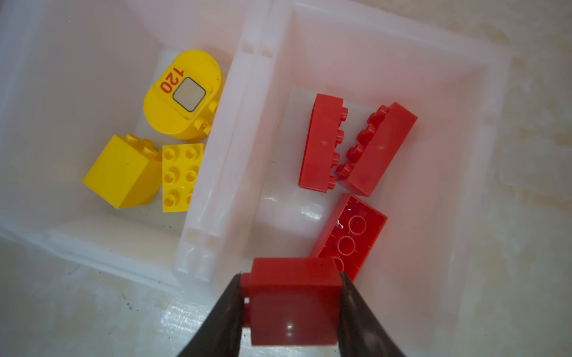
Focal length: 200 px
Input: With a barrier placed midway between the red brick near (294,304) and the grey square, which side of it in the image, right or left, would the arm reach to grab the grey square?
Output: left
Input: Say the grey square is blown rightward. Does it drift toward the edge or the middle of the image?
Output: the middle
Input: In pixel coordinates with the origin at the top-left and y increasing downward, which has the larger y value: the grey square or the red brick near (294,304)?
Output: the red brick
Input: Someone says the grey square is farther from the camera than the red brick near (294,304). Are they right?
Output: yes
